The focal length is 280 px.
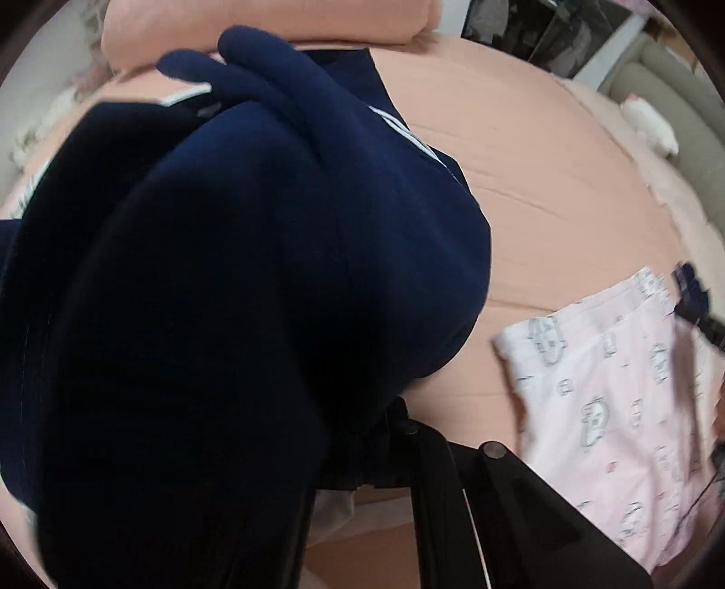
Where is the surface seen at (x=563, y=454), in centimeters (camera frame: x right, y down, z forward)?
(12.2, 9.1, 11.7)

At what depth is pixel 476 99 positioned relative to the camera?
293 millimetres

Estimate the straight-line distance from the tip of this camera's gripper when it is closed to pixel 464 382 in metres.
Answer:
0.05

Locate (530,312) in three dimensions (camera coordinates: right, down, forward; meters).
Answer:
(0.108, 0.006, 0.155)

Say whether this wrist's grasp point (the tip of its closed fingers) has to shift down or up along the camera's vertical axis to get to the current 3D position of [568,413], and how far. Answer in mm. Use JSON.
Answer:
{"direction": "down", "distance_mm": 33}

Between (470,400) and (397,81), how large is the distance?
37.9 centimetres

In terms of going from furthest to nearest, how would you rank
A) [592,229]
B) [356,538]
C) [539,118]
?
[539,118], [592,229], [356,538]

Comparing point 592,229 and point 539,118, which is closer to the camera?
point 592,229

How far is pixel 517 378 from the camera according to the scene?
13.4cm

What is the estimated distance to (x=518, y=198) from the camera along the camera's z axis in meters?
0.20

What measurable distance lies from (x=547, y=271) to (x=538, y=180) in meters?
0.12

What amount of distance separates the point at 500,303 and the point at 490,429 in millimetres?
74

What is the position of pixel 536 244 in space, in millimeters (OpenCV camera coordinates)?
(134, -45, 181)

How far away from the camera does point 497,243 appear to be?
6.90 inches

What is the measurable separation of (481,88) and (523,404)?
0.47m

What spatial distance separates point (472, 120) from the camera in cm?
25.5

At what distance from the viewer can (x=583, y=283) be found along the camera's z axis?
17.1 cm

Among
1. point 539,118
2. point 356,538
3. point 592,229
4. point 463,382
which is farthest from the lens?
point 539,118

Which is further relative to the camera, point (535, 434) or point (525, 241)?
point (525, 241)

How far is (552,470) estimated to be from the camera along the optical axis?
0.369ft

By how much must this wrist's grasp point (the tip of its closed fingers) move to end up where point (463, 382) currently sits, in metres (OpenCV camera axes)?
(0.053, 0.006, 0.004)

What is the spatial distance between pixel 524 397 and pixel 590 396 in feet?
0.21

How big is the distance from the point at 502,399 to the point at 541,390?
28 mm

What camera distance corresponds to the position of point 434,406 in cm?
12.8

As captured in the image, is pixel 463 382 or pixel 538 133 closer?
pixel 463 382

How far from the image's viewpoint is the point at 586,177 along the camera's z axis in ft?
0.82

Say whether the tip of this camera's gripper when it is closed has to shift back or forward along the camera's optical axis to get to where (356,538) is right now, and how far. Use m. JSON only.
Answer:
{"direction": "back", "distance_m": 0.034}
